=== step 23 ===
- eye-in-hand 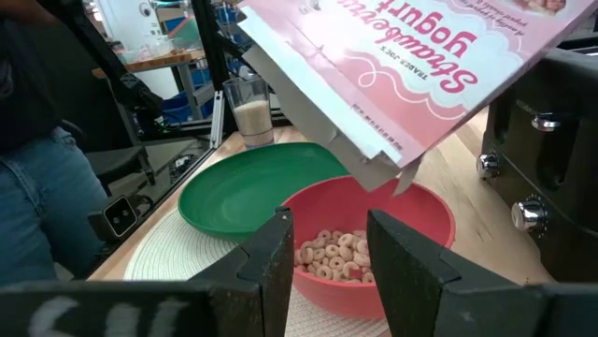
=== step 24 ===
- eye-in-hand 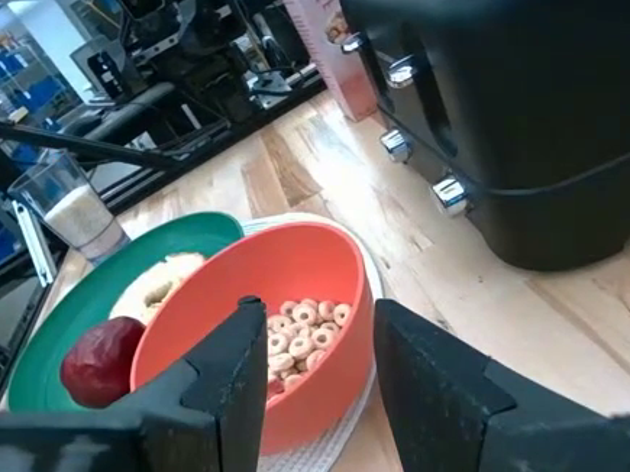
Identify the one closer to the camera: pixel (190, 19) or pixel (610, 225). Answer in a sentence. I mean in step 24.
Between pixel (610, 225) and pixel (190, 19), the nearer to the camera turns out to be pixel (610, 225).
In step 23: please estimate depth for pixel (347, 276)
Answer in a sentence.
Pixel (347, 276) appears at a camera distance of 242 mm.
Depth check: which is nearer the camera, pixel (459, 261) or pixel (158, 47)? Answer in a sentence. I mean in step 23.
Of pixel (158, 47) and pixel (459, 261), the one nearer the lens is pixel (459, 261).
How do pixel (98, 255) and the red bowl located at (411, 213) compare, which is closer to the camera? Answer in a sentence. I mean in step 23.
Of the red bowl located at (411, 213) and pixel (98, 255), the one nearer the lens is the red bowl located at (411, 213).
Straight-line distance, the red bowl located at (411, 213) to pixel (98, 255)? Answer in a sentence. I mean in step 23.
A straight line from the red bowl located at (411, 213) to pixel (98, 255) would be 412 mm long.
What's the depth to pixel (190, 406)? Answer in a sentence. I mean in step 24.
The camera is separated from pixel (190, 406) by 59 mm.
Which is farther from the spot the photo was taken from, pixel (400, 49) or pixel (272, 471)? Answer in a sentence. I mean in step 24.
Between pixel (400, 49) and pixel (272, 471), the object deeper in the scene is pixel (400, 49).
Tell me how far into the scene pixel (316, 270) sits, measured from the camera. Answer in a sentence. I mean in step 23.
Relative to the camera, pixel (316, 270) sits at a depth of 260 mm.
